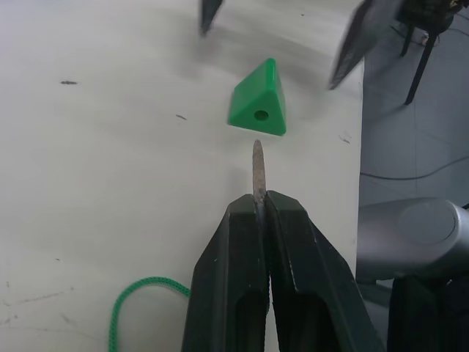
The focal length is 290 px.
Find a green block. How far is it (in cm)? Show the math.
Position in the image: (258, 102)
Edges: (256, 130), (265, 60)
Size in the image = √((265 − 256)² + (130 − 60)²) = 71 px
Actual size ≈ 3.9 cm
Distance = focal length × actual size / size in the image = 290 × 3.9 / 71 = 15.9 cm
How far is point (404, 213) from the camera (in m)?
0.324
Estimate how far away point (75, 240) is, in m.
0.109
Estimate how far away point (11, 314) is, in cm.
9.4
